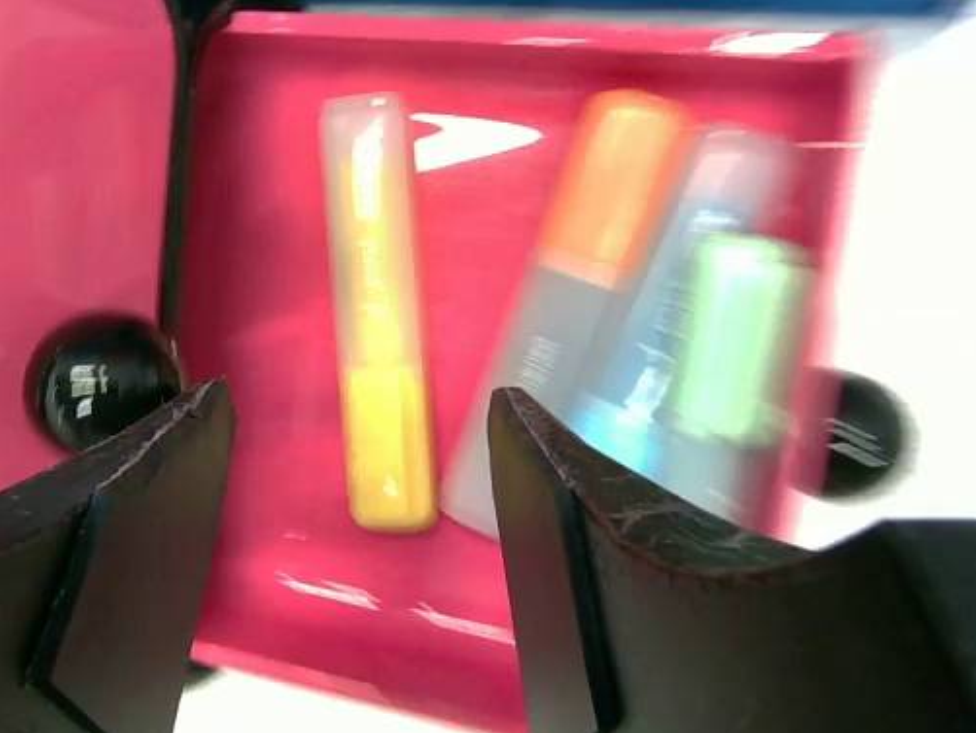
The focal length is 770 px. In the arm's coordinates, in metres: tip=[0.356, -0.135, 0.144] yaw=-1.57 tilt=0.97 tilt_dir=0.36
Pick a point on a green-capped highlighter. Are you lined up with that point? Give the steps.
Green-capped highlighter: pixel (730, 341)
Spot straight below the gripper: (476, 377)
Gap right in the image ≈ 0.064 m
Gap up in the image ≈ 0.011 m
Image right, in the arm's axes = (cos(yaw), sin(yaw)) = (cos(-1.57), sin(-1.57)) = (0.001, -1.000)
Image up, in the arm's axes = (-sin(yaw), cos(yaw)) = (1.000, 0.001)
Move = gap right * image right + gap up * image up = 0.064 * (0.001, -1.000) + 0.011 * (1.000, 0.001) = (0.011, -0.064) m
New position = tip + move = (0.356, -0.135) + (0.011, -0.064) = (0.367, -0.199) m
Distance to move = sqrt(0.011^2 + (-0.064)^2) = 0.065 m
Lined up (within 0.02 m)? 0.065 >= 0.02, so no
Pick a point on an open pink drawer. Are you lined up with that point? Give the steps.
Open pink drawer: pixel (263, 232)
Spot straight below the gripper: (476, 377)
Gap right in the image ≈ -0.058 m
Gap up in the image ≈ 0.040 m
Image right, in the arm's axes = (cos(yaw), sin(yaw)) = (cos(-1.57), sin(-1.57)) = (0.001, -1.000)
Image up, in the arm's axes = (-sin(yaw), cos(yaw)) = (1.000, 0.001)
Move = gap right * image right + gap up * image up = -0.058 * (0.001, -1.000) + 0.040 * (1.000, 0.001) = (0.040, 0.058) m
New position = tip + move = (0.356, -0.135) + (0.040, 0.058) = (0.396, -0.077) m
Distance to move = sqrt(0.040^2 + 0.058^2) = 0.070 m
Lined up (within 0.02 m)? 0.070 >= 0.02, so no
